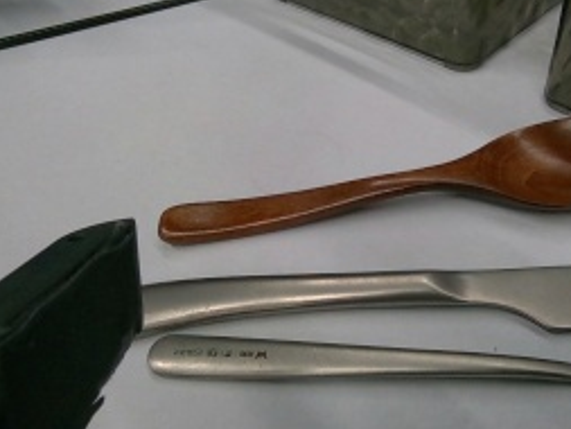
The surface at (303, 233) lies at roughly 18 cm from the camera.
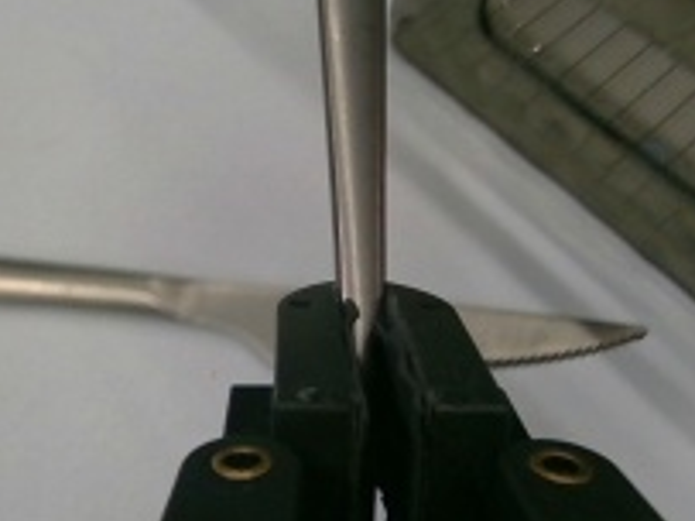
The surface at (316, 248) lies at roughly 20 cm from the camera.
